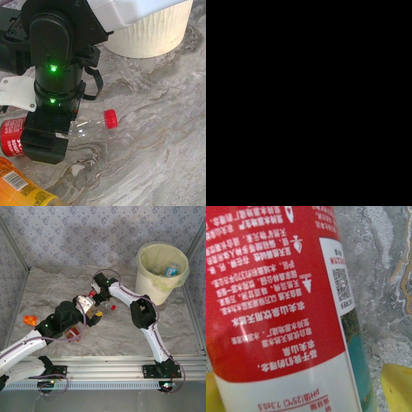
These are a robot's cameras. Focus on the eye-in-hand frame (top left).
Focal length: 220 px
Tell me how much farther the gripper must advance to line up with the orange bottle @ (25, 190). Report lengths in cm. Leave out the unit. 12.2
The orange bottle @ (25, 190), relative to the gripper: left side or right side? left
